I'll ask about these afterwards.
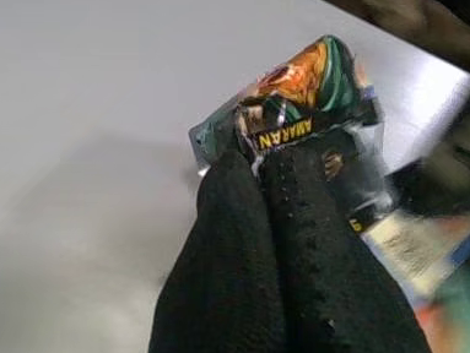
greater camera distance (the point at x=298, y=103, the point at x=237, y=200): The point at x=298, y=103
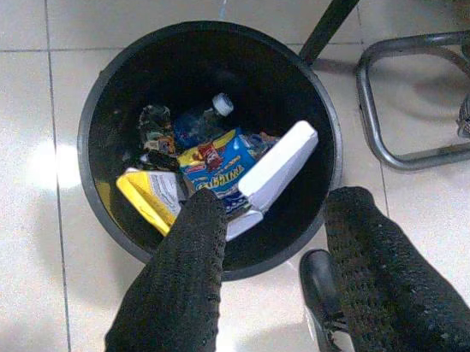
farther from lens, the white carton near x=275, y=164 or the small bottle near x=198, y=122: The small bottle
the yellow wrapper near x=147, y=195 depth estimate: 16 inches
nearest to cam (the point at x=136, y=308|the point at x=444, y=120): The point at x=136, y=308
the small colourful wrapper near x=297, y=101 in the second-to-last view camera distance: 4 inches
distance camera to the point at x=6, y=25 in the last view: 23 inches
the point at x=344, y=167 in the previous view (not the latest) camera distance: 5 inches
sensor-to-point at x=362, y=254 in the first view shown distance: 3 inches
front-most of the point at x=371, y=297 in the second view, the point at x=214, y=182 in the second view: The point at x=371, y=297 in the second view
